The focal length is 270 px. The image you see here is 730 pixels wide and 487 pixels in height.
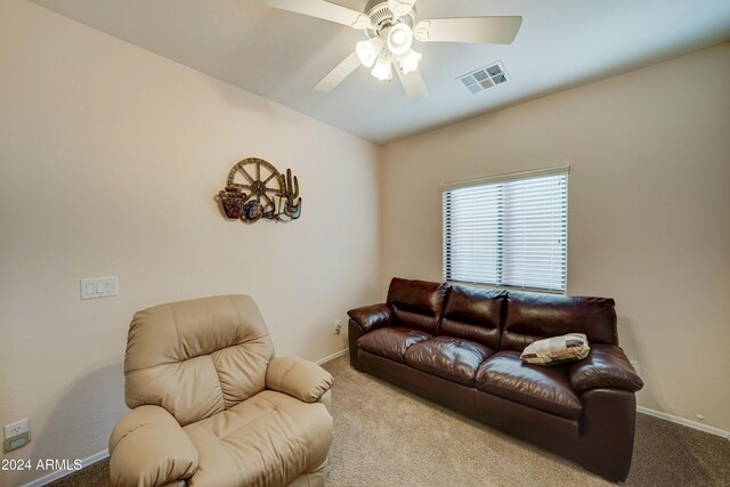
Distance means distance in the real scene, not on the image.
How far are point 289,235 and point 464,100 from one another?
86.6 inches

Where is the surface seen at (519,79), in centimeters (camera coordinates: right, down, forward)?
(131, -140, 232)

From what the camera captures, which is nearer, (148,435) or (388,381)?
(148,435)

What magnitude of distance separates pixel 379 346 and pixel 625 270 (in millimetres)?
2173

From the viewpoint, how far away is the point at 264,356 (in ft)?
6.03

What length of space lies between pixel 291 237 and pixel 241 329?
1.18 m

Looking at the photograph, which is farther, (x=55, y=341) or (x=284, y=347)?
(x=284, y=347)

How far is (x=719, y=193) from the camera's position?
192cm

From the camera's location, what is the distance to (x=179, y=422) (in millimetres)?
1445

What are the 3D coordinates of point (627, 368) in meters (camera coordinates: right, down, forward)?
(1.56, 0.74, 1.61)

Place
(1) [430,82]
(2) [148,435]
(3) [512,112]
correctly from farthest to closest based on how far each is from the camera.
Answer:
1. (3) [512,112]
2. (1) [430,82]
3. (2) [148,435]

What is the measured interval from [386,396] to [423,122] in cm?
290

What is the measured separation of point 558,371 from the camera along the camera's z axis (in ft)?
6.31

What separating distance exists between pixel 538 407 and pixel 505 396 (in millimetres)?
193

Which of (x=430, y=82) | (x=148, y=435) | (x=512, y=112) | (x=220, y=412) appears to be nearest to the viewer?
(x=148, y=435)

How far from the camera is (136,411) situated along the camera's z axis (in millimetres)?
1324

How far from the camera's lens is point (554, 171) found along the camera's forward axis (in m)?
2.55

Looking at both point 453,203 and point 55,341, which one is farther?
point 453,203

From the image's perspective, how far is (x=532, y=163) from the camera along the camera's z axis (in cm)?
269

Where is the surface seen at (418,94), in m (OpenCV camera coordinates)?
(0.36, -1.01, 1.85)

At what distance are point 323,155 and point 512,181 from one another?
2.06 metres

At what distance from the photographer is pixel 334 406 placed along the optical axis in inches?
90.3

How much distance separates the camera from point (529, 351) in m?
2.05
